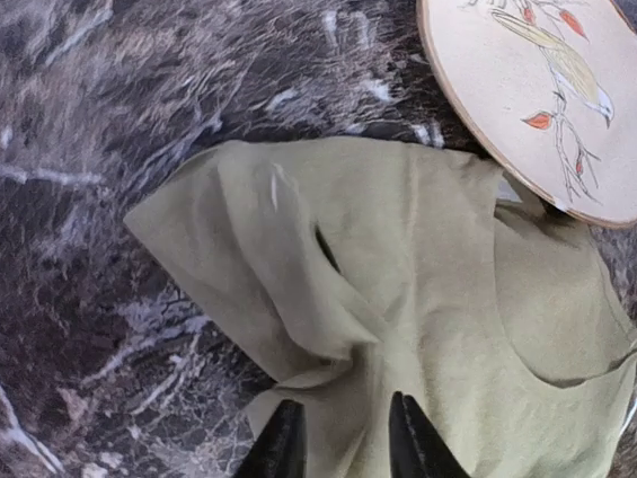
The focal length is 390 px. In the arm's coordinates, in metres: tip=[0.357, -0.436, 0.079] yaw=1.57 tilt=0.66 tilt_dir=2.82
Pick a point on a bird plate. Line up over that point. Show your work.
Bird plate: at (551, 72)
Going straight down, the gripper lands at: (318, 378)
Offset right in the picture: about 0.138 m
Offset up in the picture: about 0.151 m
Picture right, in the arm's axes = (cos(yaw), sin(yaw)) = (cos(1.57), sin(1.57)) = (0.001, 1.000)
Picture up, in the arm's axes = (-sin(yaw), cos(yaw)) = (-1.000, 0.001)
Move = offset right * picture right + offset up * picture up = 0.138 * (0.001, 1.000) + 0.151 * (-1.000, 0.001) = (-0.151, 0.138) m
New position = tip + move = (0.357, -0.436) + (-0.151, 0.138) = (0.206, -0.298) m
Length of the move = sqrt((-0.151)^2 + 0.138^2) = 0.205 m
Already lined up (within 0.02 m)? 0.205 >= 0.02, so no
